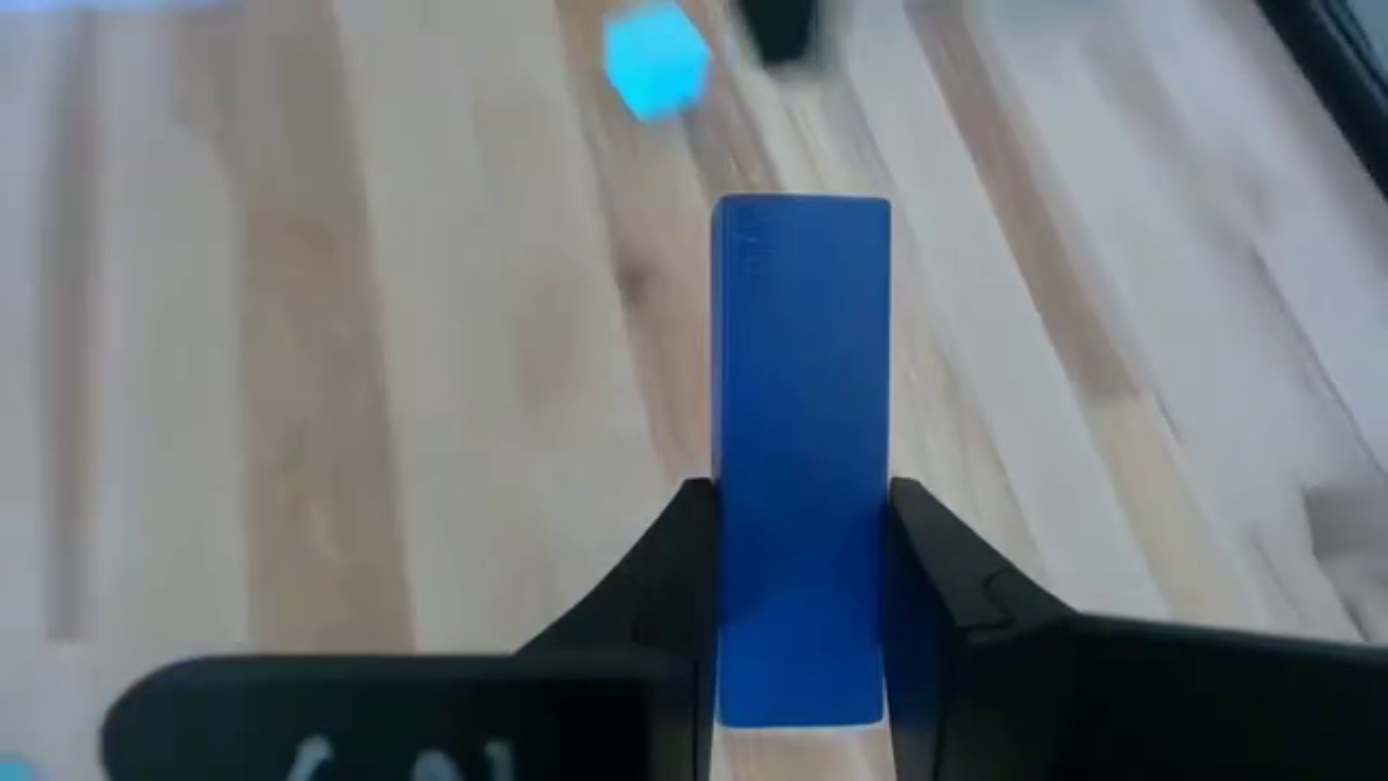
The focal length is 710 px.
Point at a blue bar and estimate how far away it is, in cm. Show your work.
Pixel: (803, 246)
Endpoints: (801, 196), (801, 725)
Size in the image = 725 − 196 = 529 px
Real size ≈ 7.3 cm
Distance = focal length × real size ÷ size in the image = 710 × 7.3 ÷ 529 = 9.8 cm
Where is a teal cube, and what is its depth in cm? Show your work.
Pixel: (658, 55)
Endpoints: (610, 80), (702, 39)
Size in the image = √((702 − 610)² + (80 − 39)²) = 101 px
Real size ≈ 4.3 cm
Distance = focal length × real size ÷ size in the image = 710 × 4.3 ÷ 101 = 30.2 cm
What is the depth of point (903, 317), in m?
0.295
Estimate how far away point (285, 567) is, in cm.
22.4
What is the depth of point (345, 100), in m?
0.290
